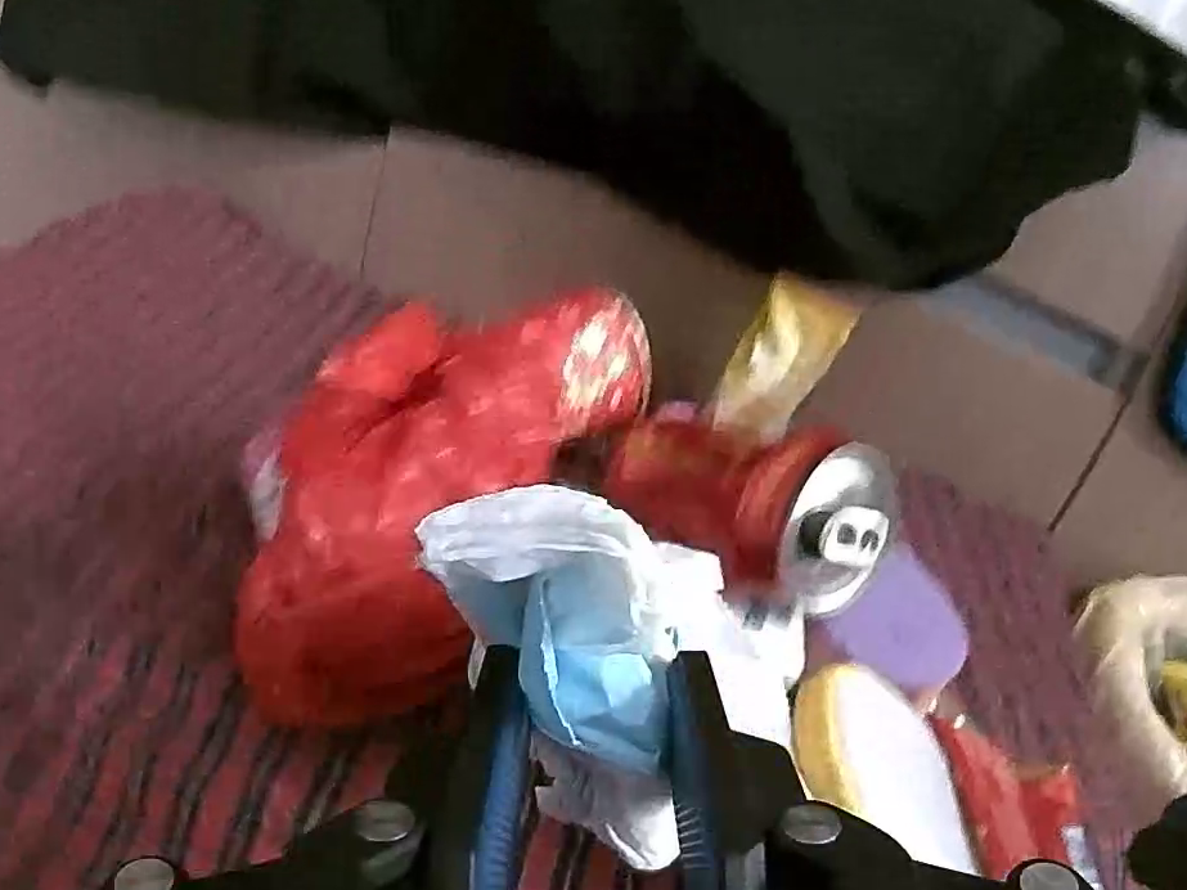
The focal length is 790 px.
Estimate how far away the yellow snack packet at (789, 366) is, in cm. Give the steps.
Real size ~ 4.2 cm
Endpoints: (740, 339), (817, 382)
Size in the image = sqrt((817 - 740)**2 + (382 - 339)**2) = 88 px
Depth = focal length * real size / size in the image = 790 * 4.2 / 88 = 37.7 cm
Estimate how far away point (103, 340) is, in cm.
31.5
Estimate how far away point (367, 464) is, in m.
0.20
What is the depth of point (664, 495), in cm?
27.3
